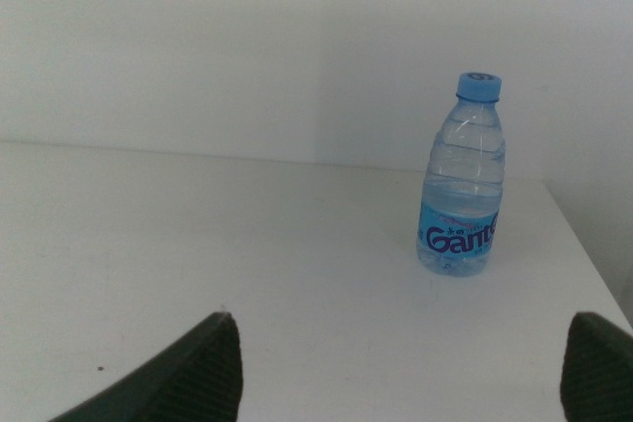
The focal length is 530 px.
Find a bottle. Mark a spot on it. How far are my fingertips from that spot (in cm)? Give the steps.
Where the fingertips would meet: pixel (400, 356), depth ≈ 11.9 cm
Bottle: pixel (462, 186), depth ≈ 40.8 cm
Ahead = object depth - fingertip depth = 40.8 - 11.9 = 28.9 cm
Right of the fingertips ≈ 6.6 cm
Down from the fingertips ≈ -5.3 cm
Straight-line distance = sqrt(ahead^2 + right^2 + down^2) = sqrt(28.9^2 + 6.6^2 + (-5.3)^2) = 30.1 cm
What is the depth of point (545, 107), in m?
0.593
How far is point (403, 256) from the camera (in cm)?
47.1
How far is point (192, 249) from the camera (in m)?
0.454
